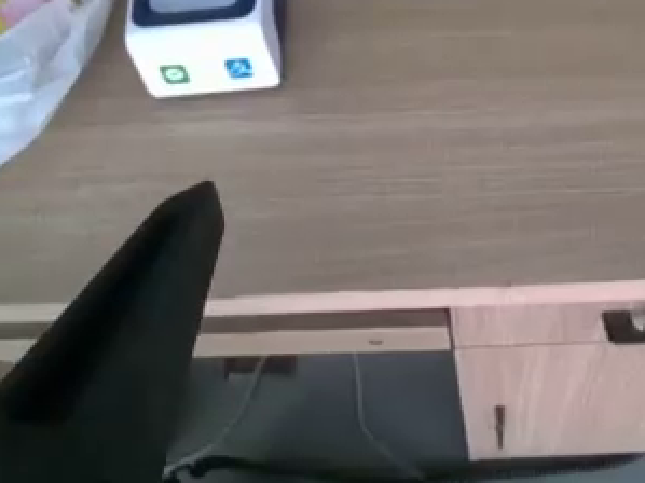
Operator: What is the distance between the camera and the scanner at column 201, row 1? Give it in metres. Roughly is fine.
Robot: 0.48
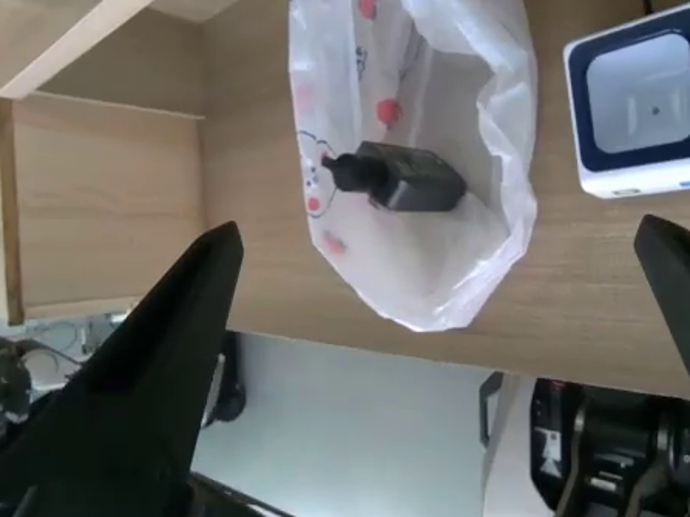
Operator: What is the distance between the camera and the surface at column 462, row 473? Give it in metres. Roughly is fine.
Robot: 1.37
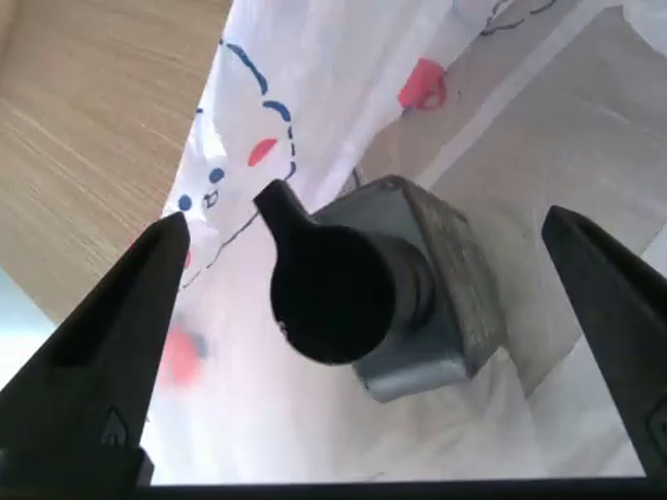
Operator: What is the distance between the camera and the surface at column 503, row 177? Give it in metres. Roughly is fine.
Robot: 0.20
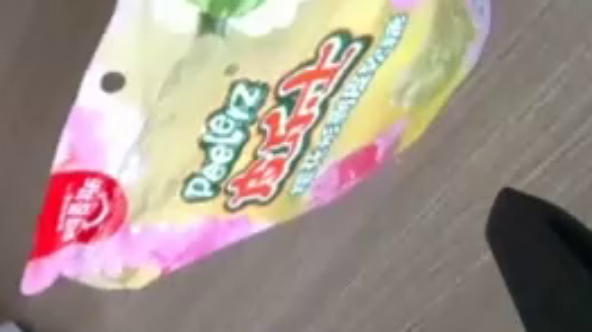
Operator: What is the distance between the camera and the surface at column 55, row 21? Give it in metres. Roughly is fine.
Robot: 0.45
